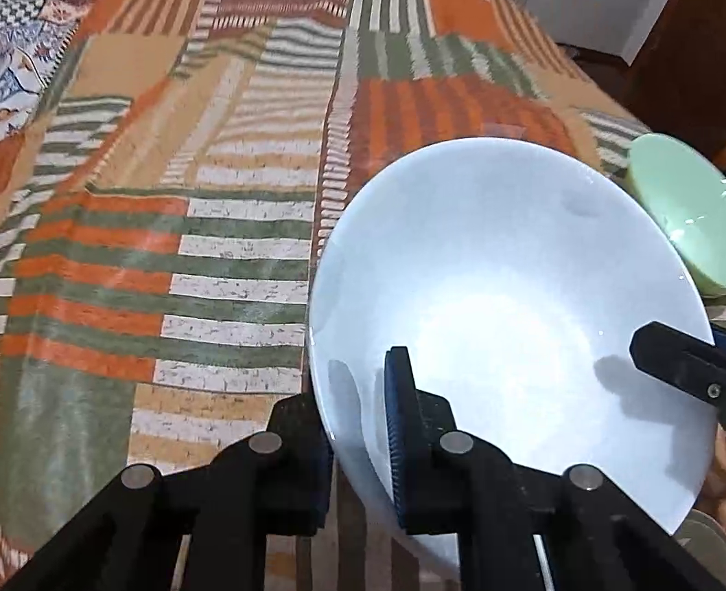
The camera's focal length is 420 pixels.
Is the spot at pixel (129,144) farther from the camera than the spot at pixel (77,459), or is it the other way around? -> The spot at pixel (129,144)
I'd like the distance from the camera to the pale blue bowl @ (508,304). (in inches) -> 6.2 inches
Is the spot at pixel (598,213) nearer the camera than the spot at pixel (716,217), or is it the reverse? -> The spot at pixel (598,213)
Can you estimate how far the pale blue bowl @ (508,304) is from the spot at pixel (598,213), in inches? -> 2.0 inches
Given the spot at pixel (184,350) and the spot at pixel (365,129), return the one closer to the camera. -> The spot at pixel (184,350)
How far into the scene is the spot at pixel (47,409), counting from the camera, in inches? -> 6.5 inches
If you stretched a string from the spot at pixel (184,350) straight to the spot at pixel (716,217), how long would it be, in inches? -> 15.6 inches
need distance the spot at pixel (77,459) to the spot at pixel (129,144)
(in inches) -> 8.2 inches
